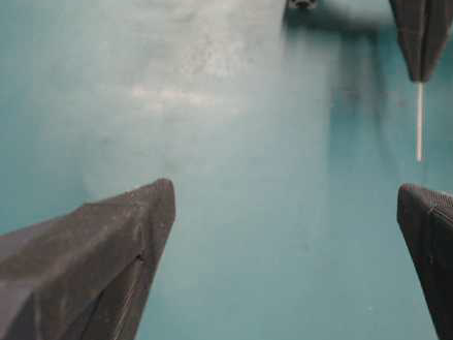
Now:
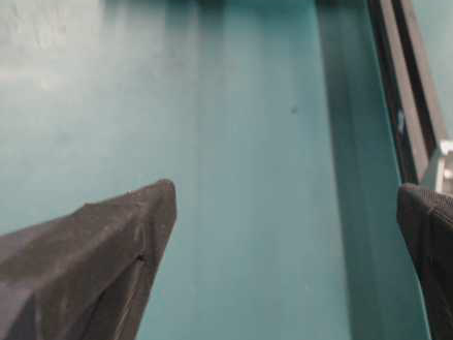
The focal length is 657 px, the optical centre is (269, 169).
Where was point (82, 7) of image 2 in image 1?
[264, 40]
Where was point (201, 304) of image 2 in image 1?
[374, 323]
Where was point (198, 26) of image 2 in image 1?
[369, 61]
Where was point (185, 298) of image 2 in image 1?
[360, 316]
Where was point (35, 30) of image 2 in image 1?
[224, 59]
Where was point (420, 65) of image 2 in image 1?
out of view
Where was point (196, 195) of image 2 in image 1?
[369, 222]
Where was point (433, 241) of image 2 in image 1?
on the gripper
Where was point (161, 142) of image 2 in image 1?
[337, 170]
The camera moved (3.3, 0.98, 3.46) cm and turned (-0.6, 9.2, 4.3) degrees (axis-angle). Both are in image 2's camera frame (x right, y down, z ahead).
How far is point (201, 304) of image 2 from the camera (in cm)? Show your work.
Same point in image 1: (374, 323)
Lens distortion: small
Corrected for the turn = (374, 323) rotated by (0.6, -9.2, -4.3) degrees = (278, 309)
Shift in x = 278 - 201 = 77 px
Pixels from centre = 278 - 269 = 9 px
Depth = (focal length * move right - pixels from centre * move ahead) / shift = (657 * 3.3 - 9 * 3.46) / 77 = (2168.1 - 31.14) / 77 = 2136.96 / 77 = 27.8 cm
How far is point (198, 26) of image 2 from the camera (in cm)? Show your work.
Same point in image 1: (369, 61)
Lens distortion: small
Corrected for the turn = (369, 61) rotated by (0.6, -9.2, -4.3) degrees = (254, 52)
Shift in x = 254 - 198 = 56 px
Pixels from centre = 254 - 269 = -15 px
Depth = (focal length * move right - pixels from centre * move ahead) / shift = (657 * 3.3 - (-15) * 3.46) / 56 = (2168.1 - (-51.9)) / 56 = 2220 / 56 = 39.6 cm
